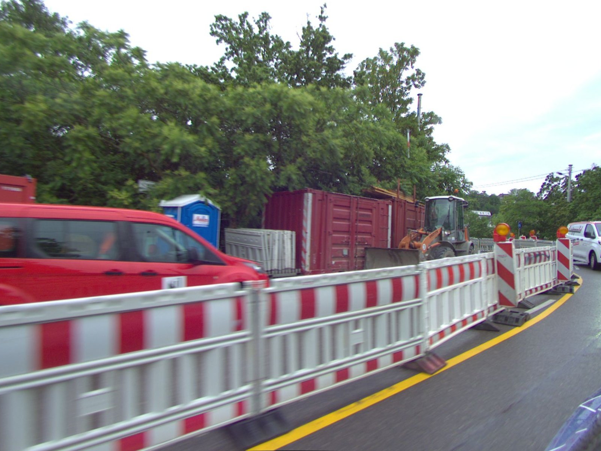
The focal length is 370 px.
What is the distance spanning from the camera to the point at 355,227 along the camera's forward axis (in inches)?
463

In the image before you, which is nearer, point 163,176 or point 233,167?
point 163,176

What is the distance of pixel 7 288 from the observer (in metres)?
4.01

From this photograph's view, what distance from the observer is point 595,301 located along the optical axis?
25.4ft

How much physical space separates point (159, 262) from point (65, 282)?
3.66ft

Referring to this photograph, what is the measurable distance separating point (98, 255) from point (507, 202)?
49305 millimetres

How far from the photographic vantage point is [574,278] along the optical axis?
1159 cm

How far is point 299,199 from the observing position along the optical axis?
10768mm

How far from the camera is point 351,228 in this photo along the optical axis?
11.6 m

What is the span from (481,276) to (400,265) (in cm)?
584

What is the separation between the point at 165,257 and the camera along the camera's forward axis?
5.16m

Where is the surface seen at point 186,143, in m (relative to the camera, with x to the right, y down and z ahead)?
(-2.71, -1.89, 8.80)

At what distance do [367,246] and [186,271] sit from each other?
7.61 meters

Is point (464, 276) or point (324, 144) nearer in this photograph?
point (464, 276)

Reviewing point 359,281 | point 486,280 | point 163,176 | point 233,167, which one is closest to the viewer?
point 486,280

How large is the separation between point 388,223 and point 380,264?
1.60 meters

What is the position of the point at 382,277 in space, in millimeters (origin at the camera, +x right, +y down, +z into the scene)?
(2433, 1473, 11150)

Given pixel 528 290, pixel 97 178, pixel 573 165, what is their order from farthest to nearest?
pixel 573 165, pixel 97 178, pixel 528 290

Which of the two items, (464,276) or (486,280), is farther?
(486,280)

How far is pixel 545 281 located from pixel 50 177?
44.9 feet

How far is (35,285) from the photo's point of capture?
165 inches

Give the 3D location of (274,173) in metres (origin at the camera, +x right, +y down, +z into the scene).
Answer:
(-0.81, -1.58, 11.68)

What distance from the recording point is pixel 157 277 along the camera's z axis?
502cm
